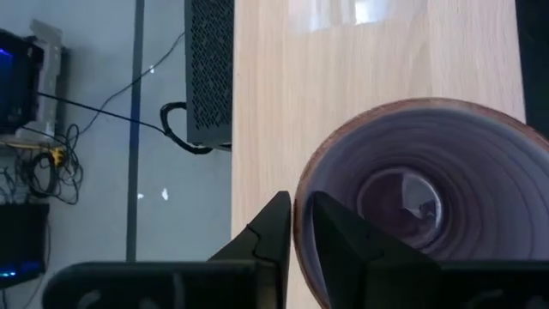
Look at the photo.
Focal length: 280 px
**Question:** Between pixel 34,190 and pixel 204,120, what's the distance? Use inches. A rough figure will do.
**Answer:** About 70 inches

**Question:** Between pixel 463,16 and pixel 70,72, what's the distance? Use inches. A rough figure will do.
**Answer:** About 90 inches

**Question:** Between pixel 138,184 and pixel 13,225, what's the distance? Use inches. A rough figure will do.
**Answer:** About 34 inches

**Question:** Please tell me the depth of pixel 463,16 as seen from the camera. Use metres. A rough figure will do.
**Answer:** About 0.19 metres

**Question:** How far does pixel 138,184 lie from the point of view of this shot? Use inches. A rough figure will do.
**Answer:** About 60 inches

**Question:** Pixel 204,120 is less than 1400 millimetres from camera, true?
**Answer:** Yes

